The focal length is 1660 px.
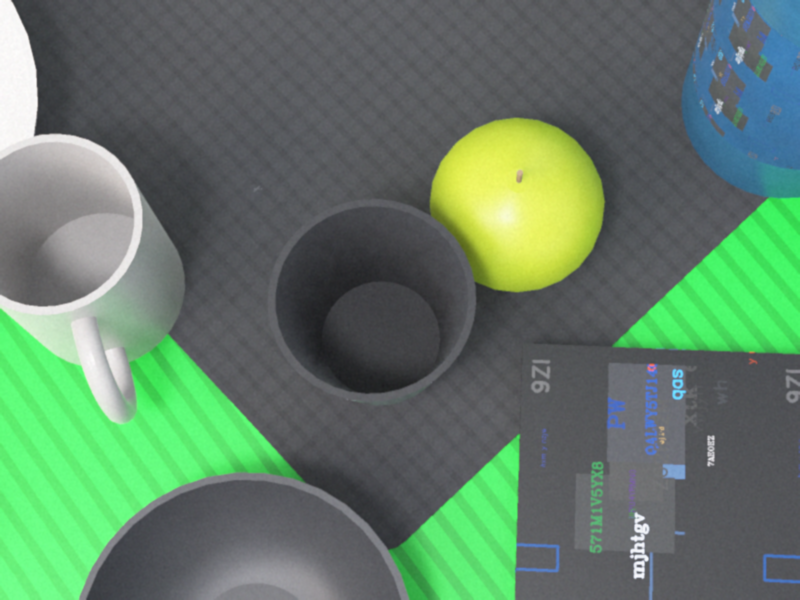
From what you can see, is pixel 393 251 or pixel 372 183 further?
pixel 372 183

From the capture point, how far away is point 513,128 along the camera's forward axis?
68.1cm

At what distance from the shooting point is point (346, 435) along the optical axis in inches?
28.05

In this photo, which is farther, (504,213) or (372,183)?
(372,183)

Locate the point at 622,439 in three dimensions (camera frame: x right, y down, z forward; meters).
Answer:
(0.093, 0.058, 0.695)

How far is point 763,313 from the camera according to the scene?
720mm

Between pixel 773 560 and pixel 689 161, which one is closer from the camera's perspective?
pixel 773 560

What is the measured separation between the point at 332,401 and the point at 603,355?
11.8 cm

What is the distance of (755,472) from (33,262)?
325 mm

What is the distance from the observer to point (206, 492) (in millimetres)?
671

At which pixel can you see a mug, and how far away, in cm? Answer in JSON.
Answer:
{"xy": [76, 253], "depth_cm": 73.3}

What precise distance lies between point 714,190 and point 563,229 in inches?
3.87

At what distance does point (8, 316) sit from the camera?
73.4cm

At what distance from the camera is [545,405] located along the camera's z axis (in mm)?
700

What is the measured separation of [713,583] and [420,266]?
17.7cm

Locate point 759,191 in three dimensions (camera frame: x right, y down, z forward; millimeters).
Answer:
(157, -47, 726)

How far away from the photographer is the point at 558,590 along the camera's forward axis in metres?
0.681

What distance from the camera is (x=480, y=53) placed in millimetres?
752
